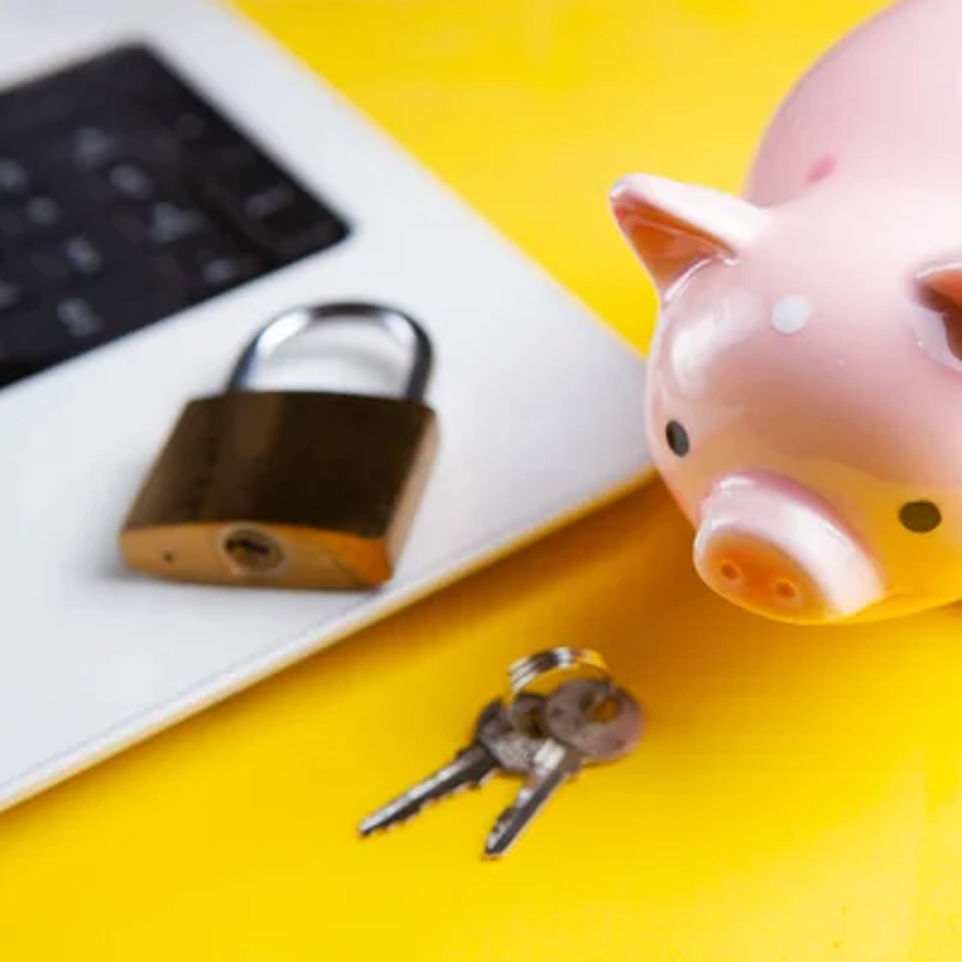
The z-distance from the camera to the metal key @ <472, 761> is 0.392 m.
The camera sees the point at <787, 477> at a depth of 0.346 m.
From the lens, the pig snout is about 0.345 m away.
